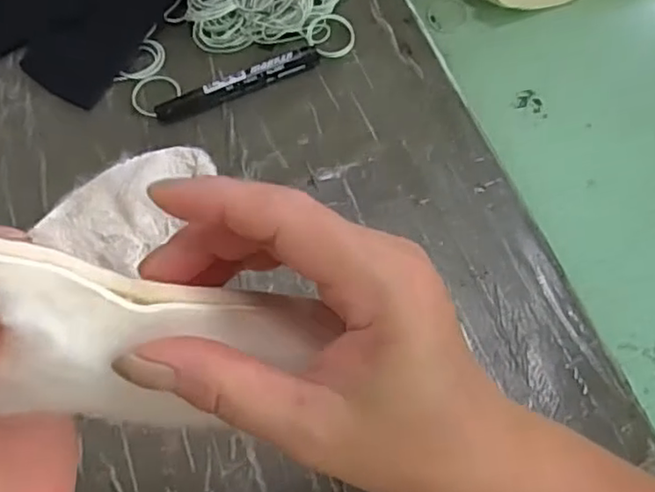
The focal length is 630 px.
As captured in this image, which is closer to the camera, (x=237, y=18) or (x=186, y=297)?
(x=186, y=297)

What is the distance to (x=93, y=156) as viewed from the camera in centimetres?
54.0

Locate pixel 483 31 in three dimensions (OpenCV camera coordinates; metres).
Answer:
(0.157, -0.216, 0.605)

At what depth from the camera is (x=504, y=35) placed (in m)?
0.604

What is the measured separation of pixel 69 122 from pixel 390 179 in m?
0.278

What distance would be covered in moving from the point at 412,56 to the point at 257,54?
0.454 ft

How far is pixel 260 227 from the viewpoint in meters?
0.186

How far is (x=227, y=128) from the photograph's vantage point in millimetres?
534

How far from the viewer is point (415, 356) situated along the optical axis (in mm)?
185

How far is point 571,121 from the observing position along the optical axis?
55.2 centimetres

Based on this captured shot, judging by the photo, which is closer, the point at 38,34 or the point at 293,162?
the point at 293,162

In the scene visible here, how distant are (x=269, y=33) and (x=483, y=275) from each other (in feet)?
0.936

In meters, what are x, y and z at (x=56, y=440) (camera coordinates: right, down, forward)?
(-0.093, 0.067, 0.237)

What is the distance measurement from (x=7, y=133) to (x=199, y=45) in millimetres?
174

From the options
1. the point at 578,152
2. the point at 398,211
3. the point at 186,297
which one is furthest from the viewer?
the point at 578,152

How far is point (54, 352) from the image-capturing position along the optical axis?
18.6 centimetres

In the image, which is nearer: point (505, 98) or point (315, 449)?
point (315, 449)

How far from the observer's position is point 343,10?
1.842 ft

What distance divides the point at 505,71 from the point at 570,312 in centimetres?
26.5

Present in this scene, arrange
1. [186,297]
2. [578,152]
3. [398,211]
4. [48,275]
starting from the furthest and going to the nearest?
1. [578,152]
2. [398,211]
3. [186,297]
4. [48,275]

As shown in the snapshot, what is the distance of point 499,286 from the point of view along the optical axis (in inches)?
17.79

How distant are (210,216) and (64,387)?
0.065 metres

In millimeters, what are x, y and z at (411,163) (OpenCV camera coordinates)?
(68, -67, 500)
